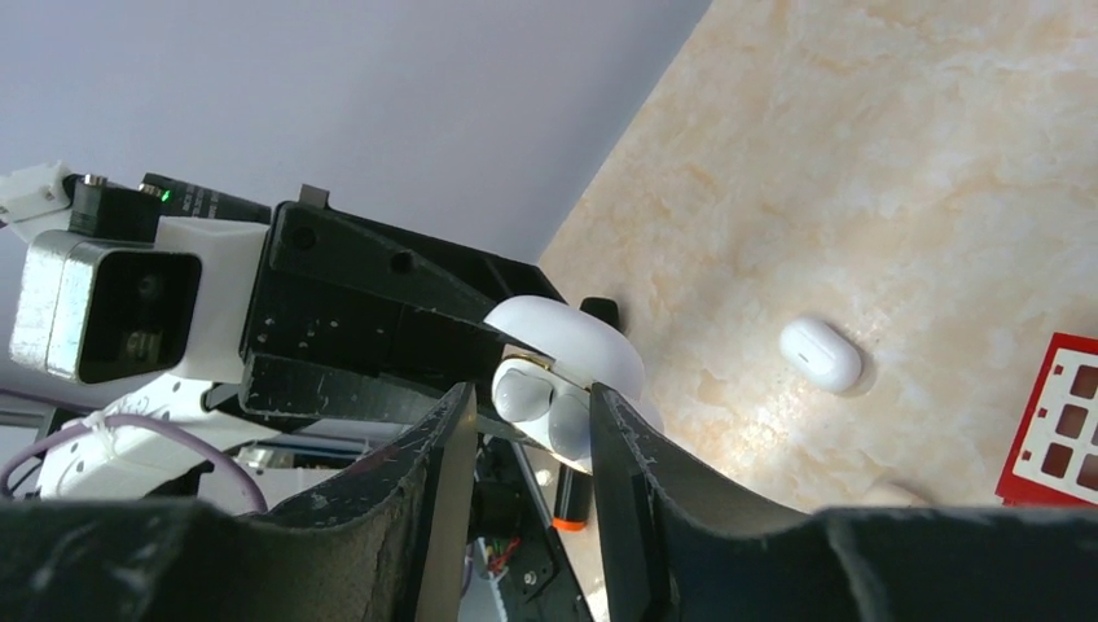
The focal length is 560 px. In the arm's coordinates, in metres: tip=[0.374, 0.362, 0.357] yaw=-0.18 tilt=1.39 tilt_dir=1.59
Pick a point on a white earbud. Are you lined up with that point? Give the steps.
White earbud: at (523, 391)
Spot straight below the gripper: (559, 398)
Gap right in the picture: about -0.011 m
Gap up in the picture: about 0.003 m
Picture right, in the arm's axes = (cos(yaw), sin(yaw)) = (cos(-0.18), sin(-0.18)) = (0.984, -0.179)
Picture up, in the arm's axes = (-sin(yaw), cos(yaw)) = (0.179, 0.984)
Move = gap right * picture right + gap up * picture up = -0.011 * (0.984, -0.179) + 0.003 * (0.179, 0.984) = (-0.010, 0.005) m
Goal = tip + move = (0.374, 0.362) + (-0.010, 0.005) = (0.364, 0.367) m
Length of the move = sqrt((-0.010)^2 + 0.005^2) = 0.011 m
Lined up (within 0.02 m)? 0.011 < 0.02, so yes
